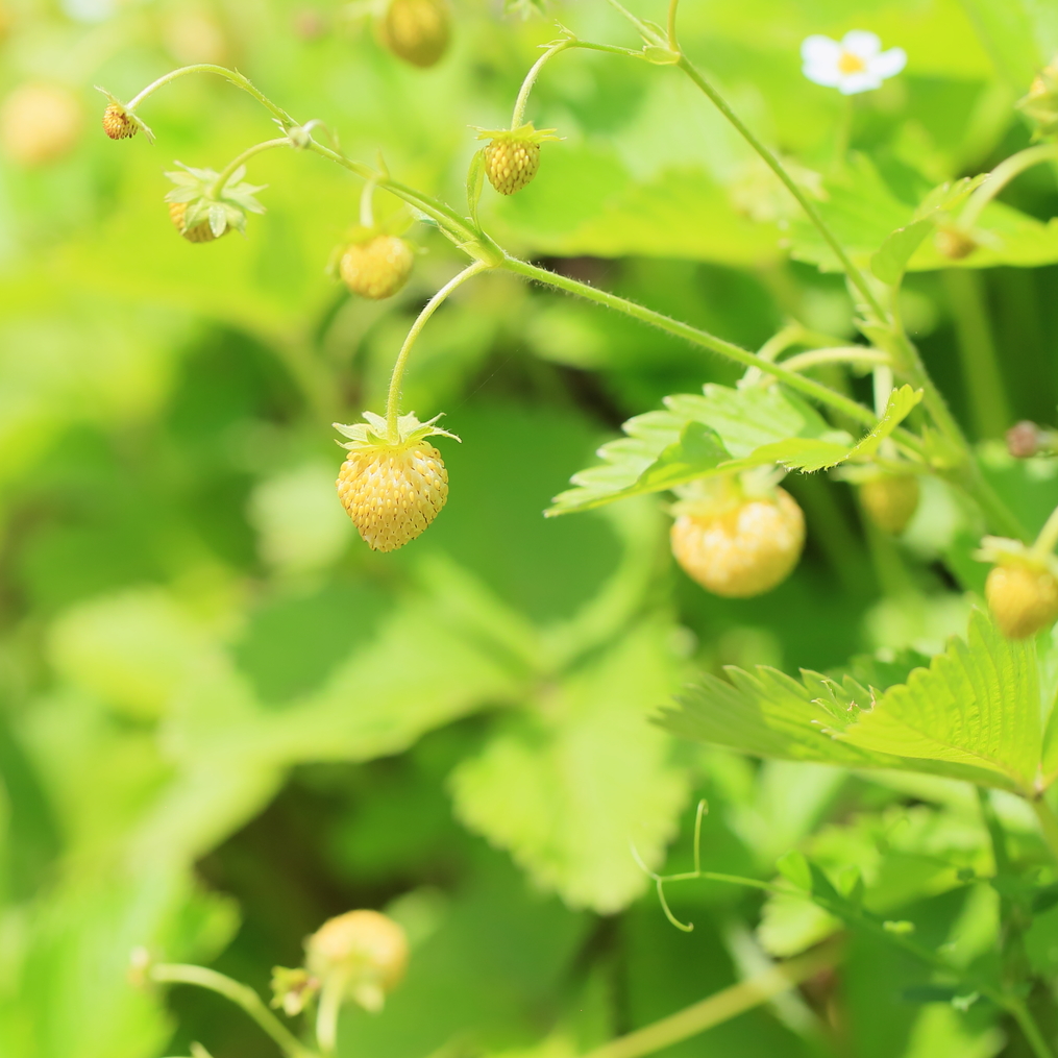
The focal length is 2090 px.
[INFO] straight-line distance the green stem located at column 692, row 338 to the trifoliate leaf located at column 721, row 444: 12mm.
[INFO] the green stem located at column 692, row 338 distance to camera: 215mm.
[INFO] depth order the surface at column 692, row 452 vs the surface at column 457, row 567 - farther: The surface at column 457, row 567.
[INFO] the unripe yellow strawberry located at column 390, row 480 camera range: 211mm.
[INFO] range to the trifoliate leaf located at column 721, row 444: 217mm.
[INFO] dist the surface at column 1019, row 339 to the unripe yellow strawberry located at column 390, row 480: 166mm.
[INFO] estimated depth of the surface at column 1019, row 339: 345mm.
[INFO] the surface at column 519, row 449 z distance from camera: 361mm.
